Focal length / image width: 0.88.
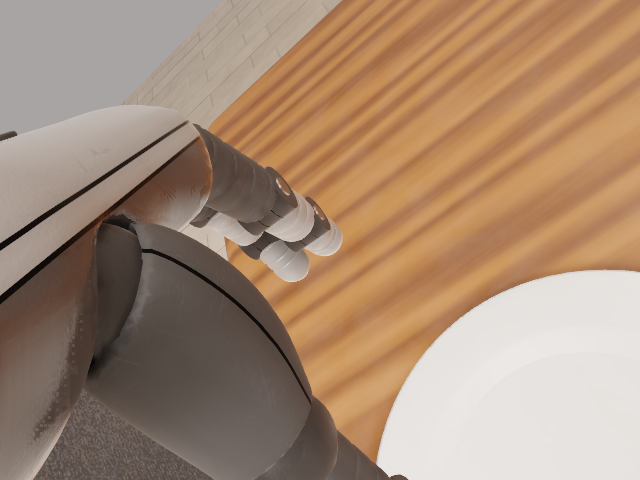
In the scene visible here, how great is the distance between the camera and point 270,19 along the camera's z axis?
3.035 meters

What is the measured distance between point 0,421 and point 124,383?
0.023 meters

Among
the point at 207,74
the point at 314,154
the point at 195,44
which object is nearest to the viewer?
the point at 314,154

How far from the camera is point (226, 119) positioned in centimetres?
92.1

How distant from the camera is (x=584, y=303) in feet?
1.247

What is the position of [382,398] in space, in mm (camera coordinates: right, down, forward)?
(51, 128, 460)

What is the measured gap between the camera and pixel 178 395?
0.085 metres

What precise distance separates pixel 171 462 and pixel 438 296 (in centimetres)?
53.2

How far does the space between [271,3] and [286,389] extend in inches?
131.30

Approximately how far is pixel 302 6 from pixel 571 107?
2.610 metres

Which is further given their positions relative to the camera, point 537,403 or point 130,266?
point 537,403

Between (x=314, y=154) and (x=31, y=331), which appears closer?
(x=31, y=331)

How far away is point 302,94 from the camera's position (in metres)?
0.801

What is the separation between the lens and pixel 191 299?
0.278ft

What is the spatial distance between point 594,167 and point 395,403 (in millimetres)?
239

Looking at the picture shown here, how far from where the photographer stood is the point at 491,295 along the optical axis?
1.456ft

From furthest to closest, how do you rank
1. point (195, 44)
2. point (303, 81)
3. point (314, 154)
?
point (195, 44), point (303, 81), point (314, 154)

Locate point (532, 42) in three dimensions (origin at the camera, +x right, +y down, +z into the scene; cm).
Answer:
(20.8, -19.4, 55.7)

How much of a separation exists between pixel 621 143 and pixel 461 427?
24.8 centimetres

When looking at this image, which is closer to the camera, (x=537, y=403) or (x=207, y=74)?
(x=537, y=403)

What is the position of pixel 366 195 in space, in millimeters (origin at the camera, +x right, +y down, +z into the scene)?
(49, -47, 601)

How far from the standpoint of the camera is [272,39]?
288.5 cm

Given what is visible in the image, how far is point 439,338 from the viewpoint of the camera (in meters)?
0.438
